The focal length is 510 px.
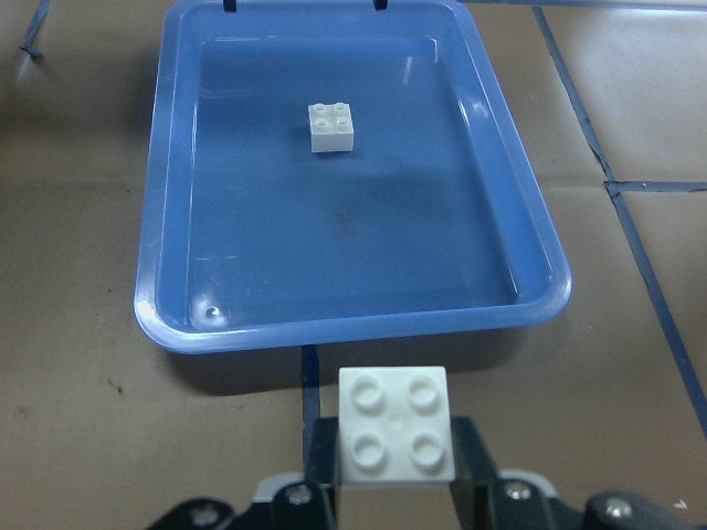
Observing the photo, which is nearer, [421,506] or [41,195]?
[421,506]

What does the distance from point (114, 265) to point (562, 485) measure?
0.998 feet

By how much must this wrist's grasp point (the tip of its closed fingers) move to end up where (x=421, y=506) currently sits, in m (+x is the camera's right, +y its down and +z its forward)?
(0.023, 0.071, 0.114)

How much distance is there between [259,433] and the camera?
0.288 meters

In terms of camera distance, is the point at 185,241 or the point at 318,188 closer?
the point at 185,241

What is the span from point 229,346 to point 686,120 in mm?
431

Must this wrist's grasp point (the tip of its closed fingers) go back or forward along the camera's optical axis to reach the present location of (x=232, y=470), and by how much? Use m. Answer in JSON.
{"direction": "forward", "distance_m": 0.117}

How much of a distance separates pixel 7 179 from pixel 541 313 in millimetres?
378

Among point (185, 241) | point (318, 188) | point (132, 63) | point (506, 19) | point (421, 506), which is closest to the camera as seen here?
point (421, 506)

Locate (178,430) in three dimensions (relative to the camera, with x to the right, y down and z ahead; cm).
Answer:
(-9.9, 9.2, 28.6)

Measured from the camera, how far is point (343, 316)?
1.073 ft

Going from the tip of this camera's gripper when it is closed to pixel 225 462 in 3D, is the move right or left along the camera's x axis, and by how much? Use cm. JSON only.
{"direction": "left", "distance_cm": 8.2}

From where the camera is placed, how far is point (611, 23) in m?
0.519

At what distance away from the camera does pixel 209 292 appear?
33.0 cm

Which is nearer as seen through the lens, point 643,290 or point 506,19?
point 643,290

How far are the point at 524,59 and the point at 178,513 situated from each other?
1.600 feet

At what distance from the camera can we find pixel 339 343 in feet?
1.045

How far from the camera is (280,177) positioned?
0.384 m

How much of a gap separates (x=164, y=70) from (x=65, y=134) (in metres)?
0.090

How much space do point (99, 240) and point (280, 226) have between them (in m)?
0.121

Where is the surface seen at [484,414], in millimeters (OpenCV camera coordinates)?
(75, 88, 301)

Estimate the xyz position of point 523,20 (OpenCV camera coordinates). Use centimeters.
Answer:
(16.7, -24.5, 51.3)

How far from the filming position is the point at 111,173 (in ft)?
1.238

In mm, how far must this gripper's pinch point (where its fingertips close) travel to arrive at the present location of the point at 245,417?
154

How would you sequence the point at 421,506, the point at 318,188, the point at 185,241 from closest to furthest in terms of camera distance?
the point at 421,506
the point at 185,241
the point at 318,188

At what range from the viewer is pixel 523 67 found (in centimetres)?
47.3

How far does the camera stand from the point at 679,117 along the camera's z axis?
0.450 meters
